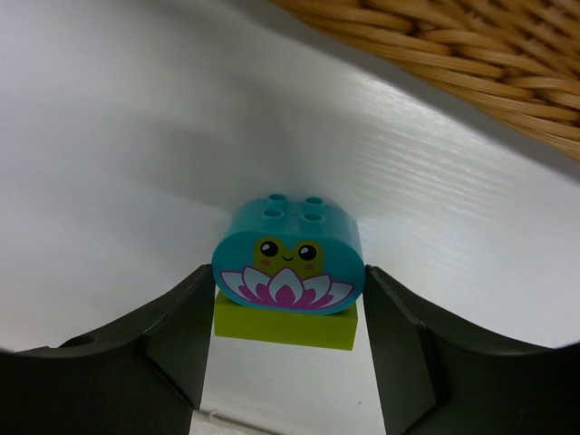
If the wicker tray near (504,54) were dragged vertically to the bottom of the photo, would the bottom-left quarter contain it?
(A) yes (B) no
B
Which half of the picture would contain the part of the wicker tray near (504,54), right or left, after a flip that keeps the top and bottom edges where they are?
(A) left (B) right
A
